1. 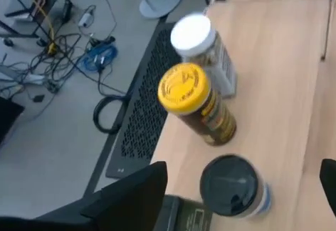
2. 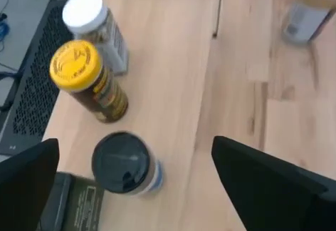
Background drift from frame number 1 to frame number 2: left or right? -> Left
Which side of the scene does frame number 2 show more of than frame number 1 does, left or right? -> Right
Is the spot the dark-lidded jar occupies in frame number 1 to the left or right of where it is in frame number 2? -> Right
